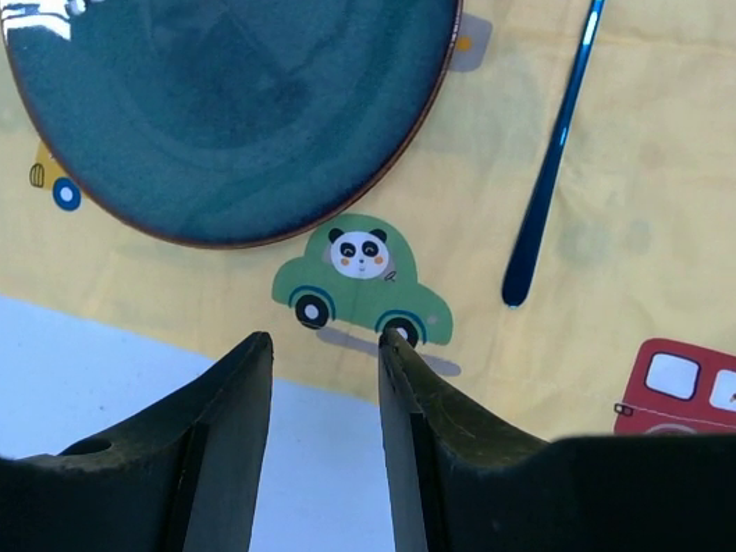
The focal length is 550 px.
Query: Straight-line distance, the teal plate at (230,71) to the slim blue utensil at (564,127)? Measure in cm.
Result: Roughly 14.9 centimeters.
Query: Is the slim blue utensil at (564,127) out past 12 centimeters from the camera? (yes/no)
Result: Yes.
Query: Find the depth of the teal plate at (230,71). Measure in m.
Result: Roughly 0.250 meters.
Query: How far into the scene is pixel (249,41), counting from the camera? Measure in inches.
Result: Roughly 9.6 inches.
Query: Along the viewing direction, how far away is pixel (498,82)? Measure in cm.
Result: Roughly 22.9 centimeters.
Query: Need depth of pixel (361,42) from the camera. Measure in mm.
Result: Roughly 229 millimeters.
